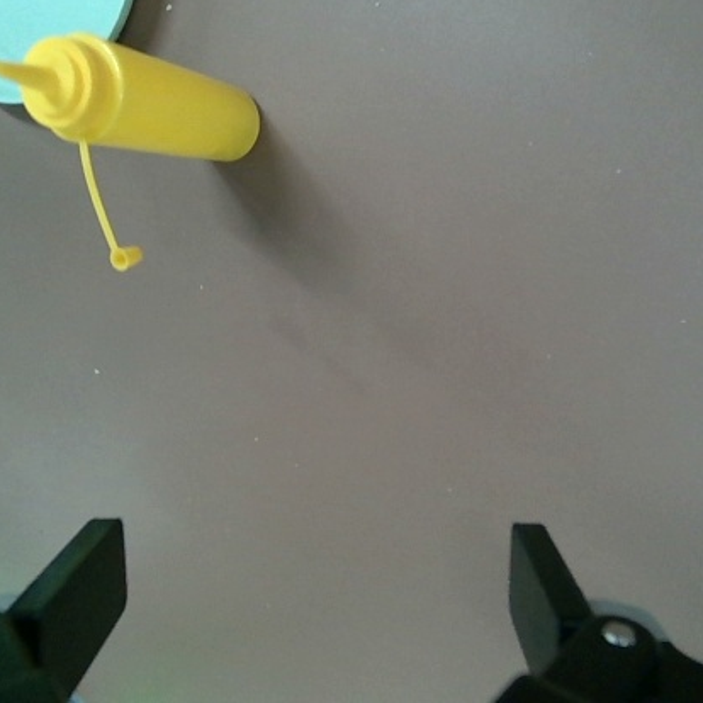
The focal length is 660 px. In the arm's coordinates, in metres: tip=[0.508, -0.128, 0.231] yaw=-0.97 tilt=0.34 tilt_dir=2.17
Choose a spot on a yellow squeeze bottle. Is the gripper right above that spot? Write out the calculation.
Yellow squeeze bottle: pixel (101, 92)
Spot straight below the gripper: (477, 356)
Error right in the picture ~ -0.137 m
Error up in the picture ~ 0.135 m
Picture right, in the arm's axes = (cos(yaw), sin(yaw)) = (cos(-0.97), sin(-0.97)) = (0.565, -0.825)
Picture up, in the arm's axes = (-sin(yaw), cos(yaw)) = (0.825, 0.565)
Move = error right * picture right + error up * picture up = -0.137 * (0.565, -0.825) + 0.135 * (0.825, 0.565) = (0.034, 0.189) m
New position = tip + move = (0.508, -0.128) + (0.034, 0.189) = (0.542, 0.061) m
Length of the move = sqrt(0.034**2 + 0.189**2) = 0.192 m
Lined up (within 0.02 m)? 0.192 >= 0.02, so no
